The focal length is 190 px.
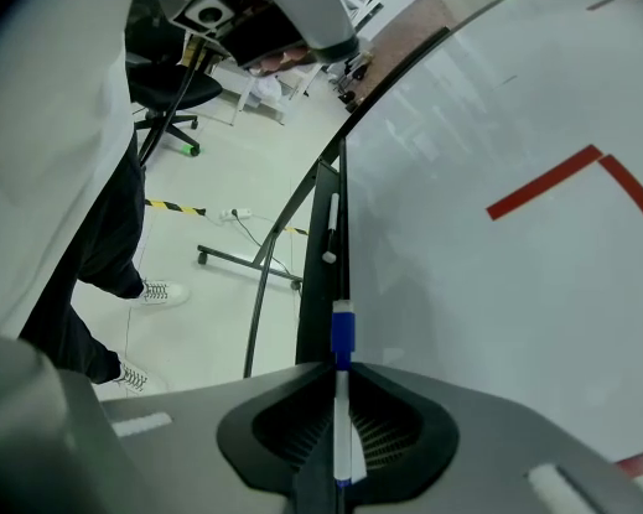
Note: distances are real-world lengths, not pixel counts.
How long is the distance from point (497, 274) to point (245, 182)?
1489 mm

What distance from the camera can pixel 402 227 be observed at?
14.6cm

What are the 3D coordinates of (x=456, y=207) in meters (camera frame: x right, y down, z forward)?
(0.091, -0.035, 0.106)

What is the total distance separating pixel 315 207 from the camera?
0.738 feet

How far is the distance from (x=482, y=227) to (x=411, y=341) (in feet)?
0.272

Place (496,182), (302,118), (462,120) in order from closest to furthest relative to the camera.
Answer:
(496,182) → (462,120) → (302,118)

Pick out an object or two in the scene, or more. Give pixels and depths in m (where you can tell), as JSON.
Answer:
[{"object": "yellow-black floor strip", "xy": [181, 208], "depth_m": 0.960}, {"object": "whiteboard marker", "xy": [342, 429]}, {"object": "dark tray", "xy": [317, 286], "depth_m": 0.176}]

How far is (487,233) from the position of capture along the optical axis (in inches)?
3.27

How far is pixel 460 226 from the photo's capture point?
10.0 centimetres

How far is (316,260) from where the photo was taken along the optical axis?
18.9cm

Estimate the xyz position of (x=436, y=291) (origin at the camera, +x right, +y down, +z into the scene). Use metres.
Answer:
(0.071, 0.021, 0.101)

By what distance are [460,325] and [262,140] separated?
201.9cm

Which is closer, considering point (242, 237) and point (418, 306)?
point (418, 306)

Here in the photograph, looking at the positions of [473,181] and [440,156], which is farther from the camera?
[440,156]

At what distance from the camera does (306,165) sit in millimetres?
1753

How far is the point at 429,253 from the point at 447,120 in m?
0.140

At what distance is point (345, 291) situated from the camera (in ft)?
0.597

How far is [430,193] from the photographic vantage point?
131 mm
